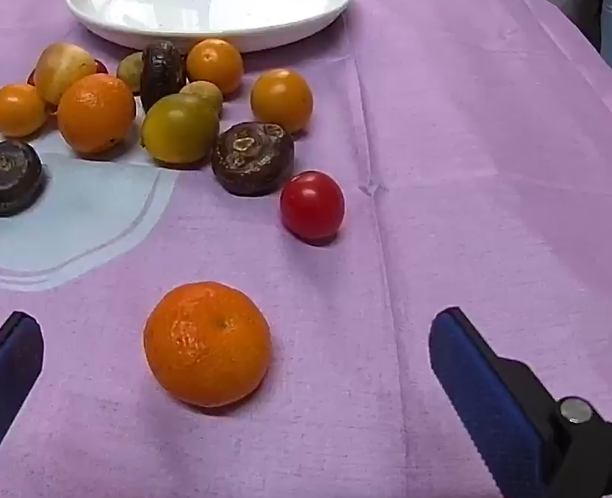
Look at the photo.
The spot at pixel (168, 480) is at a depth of 139 mm.
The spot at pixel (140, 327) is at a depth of 175 mm.
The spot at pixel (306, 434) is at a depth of 156 mm.
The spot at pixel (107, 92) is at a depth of 217 mm.
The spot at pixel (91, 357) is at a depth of 163 mm.
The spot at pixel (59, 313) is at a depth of 172 mm.
